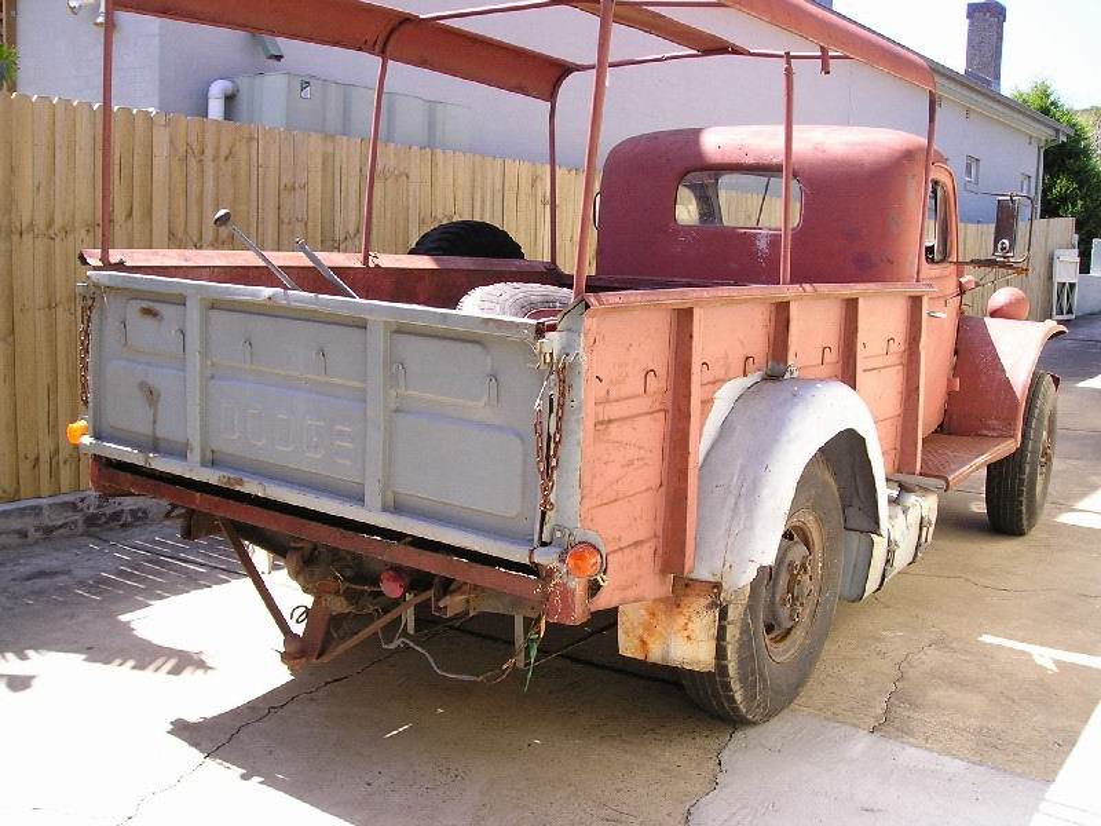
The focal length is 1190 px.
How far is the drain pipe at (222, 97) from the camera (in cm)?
907.0
